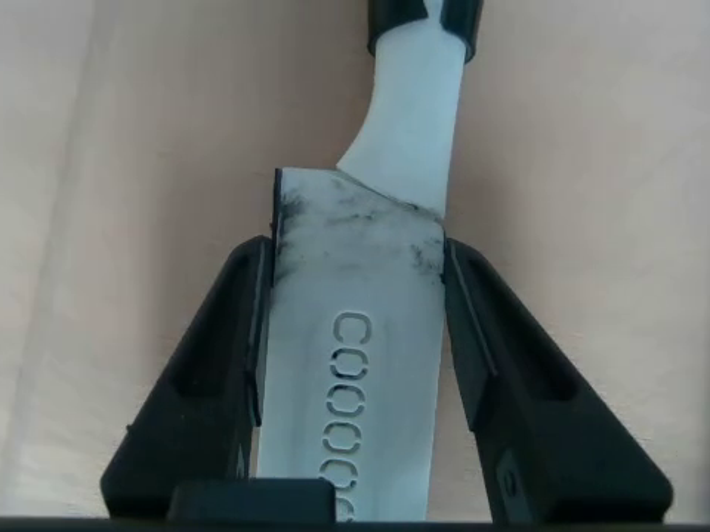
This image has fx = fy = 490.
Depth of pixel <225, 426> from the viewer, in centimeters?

Approximately 7.4 centimeters.

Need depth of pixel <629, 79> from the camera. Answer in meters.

I'd say 0.171 meters.

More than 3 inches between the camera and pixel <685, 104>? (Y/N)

Y

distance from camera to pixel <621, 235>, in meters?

Roughly 0.164 meters.

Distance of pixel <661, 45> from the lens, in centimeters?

It's 17.4 centimeters away.

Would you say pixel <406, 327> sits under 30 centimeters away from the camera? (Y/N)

Y

